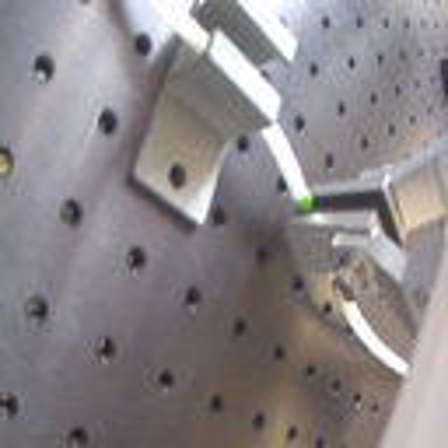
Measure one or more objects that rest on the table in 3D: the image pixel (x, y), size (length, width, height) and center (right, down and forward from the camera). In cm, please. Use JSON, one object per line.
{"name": "metal angle bracket", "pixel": [215, 96], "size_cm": [3.9, 3.0, 2.9], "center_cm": [-0.6, -2.2, 11.9]}

